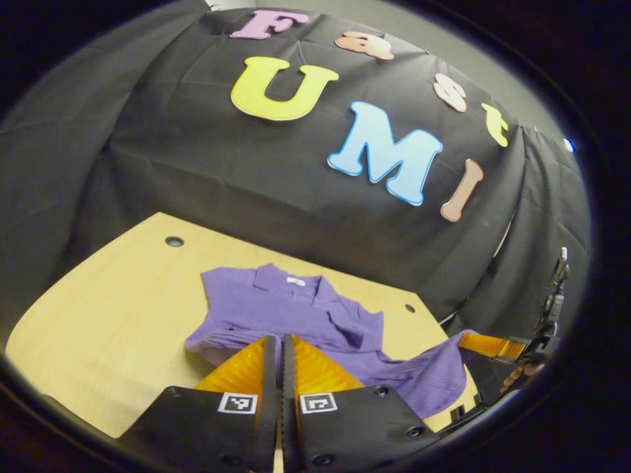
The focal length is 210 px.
Which of the two, pixel x=361, y=127 or pixel x=223, y=307, is further from the camera?

pixel x=361, y=127

What is the distance between the camera and pixel x=137, y=144, in mm? Number only.

538

Figure out the depth difference between pixel x=433, y=293 and the closer pixel x=177, y=186
In mm, please. Number only.

292

How far off is pixel x=320, y=156 from whoever took this picture, in mm? Number only.

639

Estimate the distance between the camera and pixel x=130, y=109. In mm, please. Number only.

459

Could you tell me how far apart pixel x=223, y=307 and pixel x=177, y=186 really are, in mm? Number only.

566

How far is it from pixel x=433, y=293 over to pixel x=361, y=127, in mm? Number only.

911

